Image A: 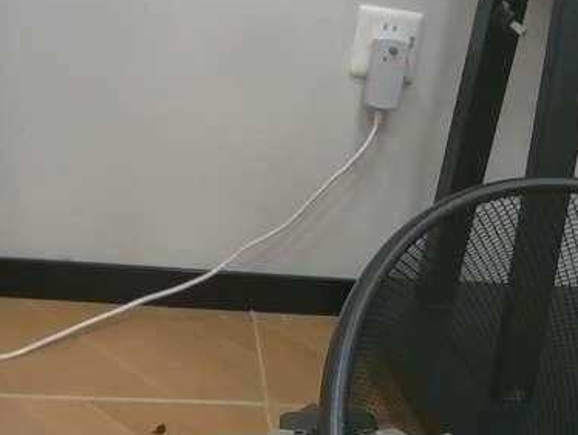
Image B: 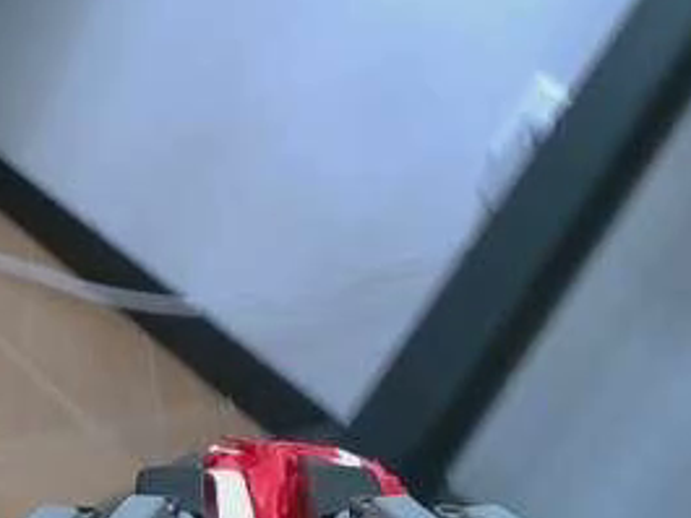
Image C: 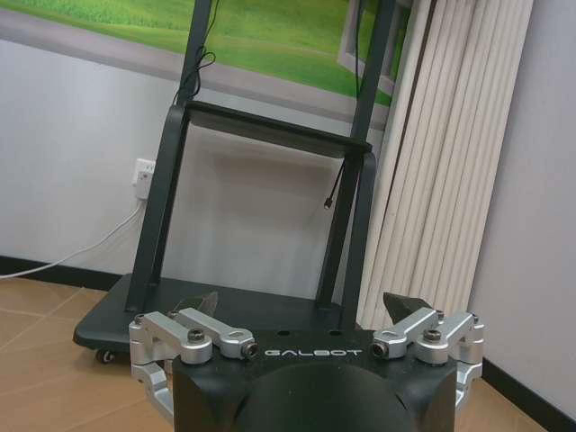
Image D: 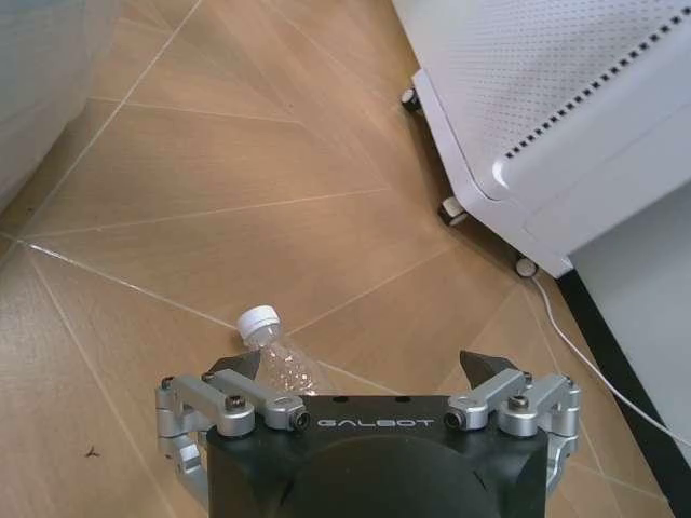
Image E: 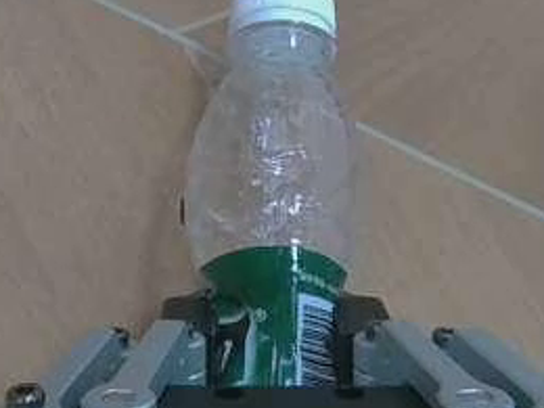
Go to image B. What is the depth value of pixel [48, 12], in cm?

120.7

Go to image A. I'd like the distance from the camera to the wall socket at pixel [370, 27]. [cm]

78.2

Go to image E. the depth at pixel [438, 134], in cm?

33.2

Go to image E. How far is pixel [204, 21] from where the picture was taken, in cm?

28.0

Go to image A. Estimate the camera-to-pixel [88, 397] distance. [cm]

65.5

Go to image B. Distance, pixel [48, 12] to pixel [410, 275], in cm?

57.4

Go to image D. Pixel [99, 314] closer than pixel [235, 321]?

Yes.

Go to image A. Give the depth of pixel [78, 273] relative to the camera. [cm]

83.8

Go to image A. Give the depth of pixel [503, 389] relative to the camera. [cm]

58.2

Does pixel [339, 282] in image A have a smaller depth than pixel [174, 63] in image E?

No.

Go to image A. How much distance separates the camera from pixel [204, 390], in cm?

69.0

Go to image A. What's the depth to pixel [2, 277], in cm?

83.2

